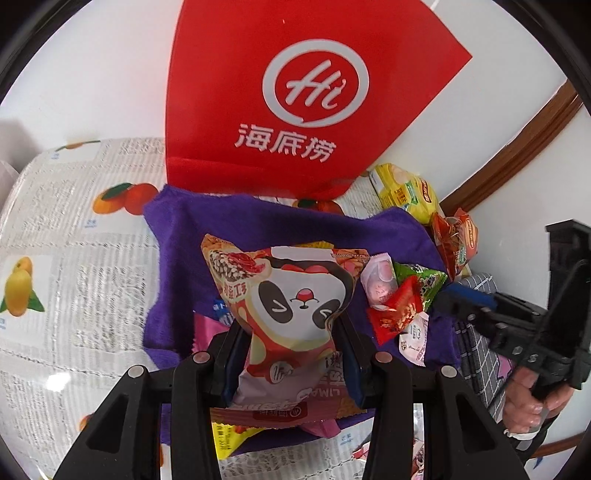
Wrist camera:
- the panda snack bag seen at (291, 299) observed depth: 75 mm
- Euclidean the panda snack bag seen at (291, 299)–the purple cloth seen at (177, 258): 126 mm
- farther from camera (the purple cloth seen at (177, 258) vs point (476, 333)): Point (476, 333)
- point (202, 324) range from camera: 146 mm
- further back: point (437, 127) or point (280, 339): Point (437, 127)
- point (376, 267) depth beyond point (256, 155): 54 mm
- point (382, 103) to point (376, 267) dist: 180 mm
